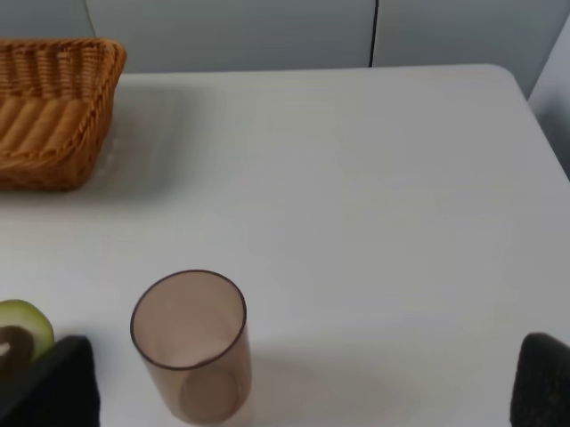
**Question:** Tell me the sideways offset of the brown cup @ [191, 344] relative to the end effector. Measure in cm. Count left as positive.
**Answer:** +7.3

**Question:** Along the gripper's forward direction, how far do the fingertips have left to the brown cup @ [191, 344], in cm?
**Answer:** 23.9

